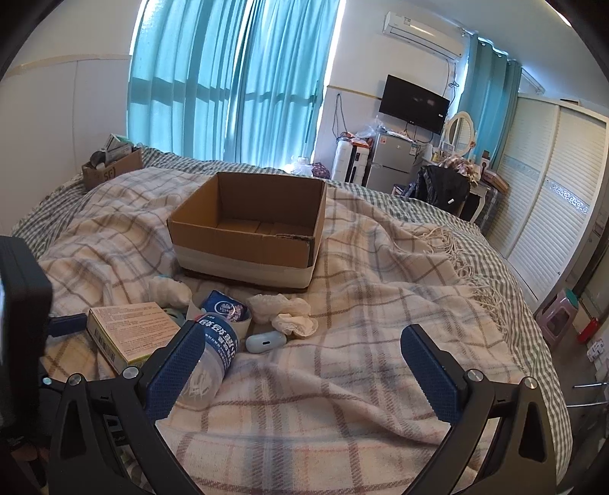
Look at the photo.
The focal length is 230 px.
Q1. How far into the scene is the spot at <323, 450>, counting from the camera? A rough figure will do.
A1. 11 centimetres

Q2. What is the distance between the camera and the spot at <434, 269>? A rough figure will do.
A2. 34 centimetres

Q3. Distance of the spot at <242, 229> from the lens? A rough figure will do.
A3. 46 centimetres

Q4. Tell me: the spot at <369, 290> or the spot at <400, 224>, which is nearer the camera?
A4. the spot at <369, 290>

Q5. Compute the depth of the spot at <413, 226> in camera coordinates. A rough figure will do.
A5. 51 centimetres

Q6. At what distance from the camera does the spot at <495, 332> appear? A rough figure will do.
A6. 21 centimetres

